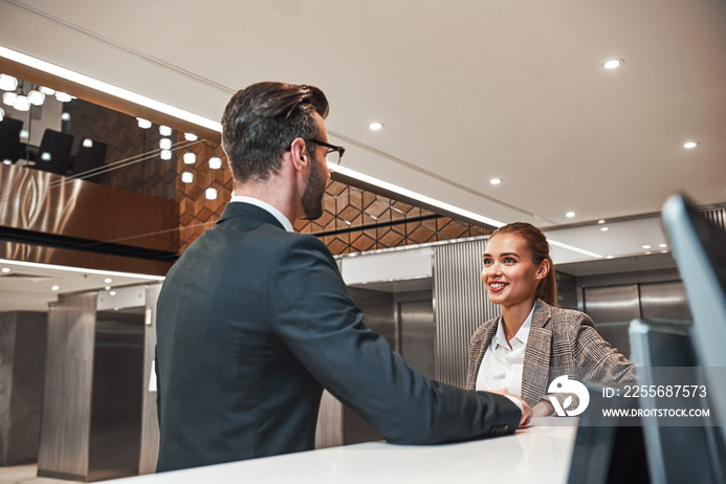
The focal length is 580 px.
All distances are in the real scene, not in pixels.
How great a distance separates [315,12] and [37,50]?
1.31 m

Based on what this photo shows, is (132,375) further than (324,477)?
Yes

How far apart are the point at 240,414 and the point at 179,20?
6.72ft

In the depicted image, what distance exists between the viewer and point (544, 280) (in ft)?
7.27

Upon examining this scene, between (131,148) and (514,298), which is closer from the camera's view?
(514,298)

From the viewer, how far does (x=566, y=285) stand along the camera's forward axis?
20.0 feet

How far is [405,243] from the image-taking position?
668cm

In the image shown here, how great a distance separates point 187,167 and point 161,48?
508 cm

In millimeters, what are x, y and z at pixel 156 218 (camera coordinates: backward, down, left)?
(-7622, -309, 2704)

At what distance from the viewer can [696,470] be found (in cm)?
34

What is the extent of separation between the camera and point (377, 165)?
438 cm

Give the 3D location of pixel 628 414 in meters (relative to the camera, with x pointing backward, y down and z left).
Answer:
(-0.38, 0.11, -0.17)

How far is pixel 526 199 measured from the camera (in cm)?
528

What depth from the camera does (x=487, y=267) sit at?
2193 mm

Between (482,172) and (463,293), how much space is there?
1943 millimetres

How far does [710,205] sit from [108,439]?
728 cm

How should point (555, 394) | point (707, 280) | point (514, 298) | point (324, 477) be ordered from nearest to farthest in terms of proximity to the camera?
point (707, 280) < point (324, 477) < point (555, 394) < point (514, 298)

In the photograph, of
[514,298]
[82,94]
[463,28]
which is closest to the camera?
[514,298]

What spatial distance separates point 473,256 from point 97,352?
485 cm

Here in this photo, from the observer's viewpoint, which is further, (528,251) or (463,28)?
(463,28)

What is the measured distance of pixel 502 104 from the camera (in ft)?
11.0

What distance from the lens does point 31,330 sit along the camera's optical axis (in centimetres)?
643

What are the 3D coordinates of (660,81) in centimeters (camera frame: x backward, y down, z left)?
(-307, -85, -157)
